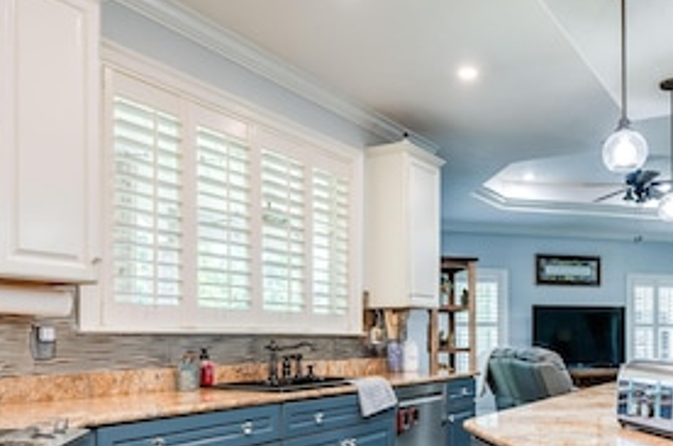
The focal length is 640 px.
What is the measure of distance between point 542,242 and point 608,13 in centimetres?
570

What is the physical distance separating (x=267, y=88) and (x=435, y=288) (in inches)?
70.8

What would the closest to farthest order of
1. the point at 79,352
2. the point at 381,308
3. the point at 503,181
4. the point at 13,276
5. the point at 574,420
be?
the point at 574,420 < the point at 13,276 < the point at 79,352 < the point at 381,308 < the point at 503,181

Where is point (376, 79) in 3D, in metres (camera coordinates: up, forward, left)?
(0.84, 4.12, -0.29)

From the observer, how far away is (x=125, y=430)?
2315 millimetres

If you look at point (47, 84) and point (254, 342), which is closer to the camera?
point (47, 84)

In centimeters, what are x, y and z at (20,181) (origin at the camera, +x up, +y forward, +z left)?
(11, 247, 104)

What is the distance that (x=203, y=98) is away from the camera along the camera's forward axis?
11.6 ft

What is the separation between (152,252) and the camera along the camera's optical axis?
3213 mm

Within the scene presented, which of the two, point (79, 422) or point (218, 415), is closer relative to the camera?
point (79, 422)

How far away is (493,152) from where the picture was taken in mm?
5435

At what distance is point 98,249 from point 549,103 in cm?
295

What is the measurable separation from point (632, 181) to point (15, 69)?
4015 mm

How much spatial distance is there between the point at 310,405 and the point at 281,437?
0.24 meters

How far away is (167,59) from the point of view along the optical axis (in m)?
3.48

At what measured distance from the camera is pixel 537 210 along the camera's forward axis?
7.18m

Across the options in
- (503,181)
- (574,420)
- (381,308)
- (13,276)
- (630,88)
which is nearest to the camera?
(574,420)

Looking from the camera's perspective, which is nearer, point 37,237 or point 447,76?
point 37,237

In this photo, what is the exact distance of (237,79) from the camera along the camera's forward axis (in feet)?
12.6

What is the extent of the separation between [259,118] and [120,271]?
121 centimetres

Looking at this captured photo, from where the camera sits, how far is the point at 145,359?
126 inches

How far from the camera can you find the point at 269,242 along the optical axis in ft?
12.4

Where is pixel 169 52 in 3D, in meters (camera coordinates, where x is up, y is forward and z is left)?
(0.79, 3.50, 0.76)
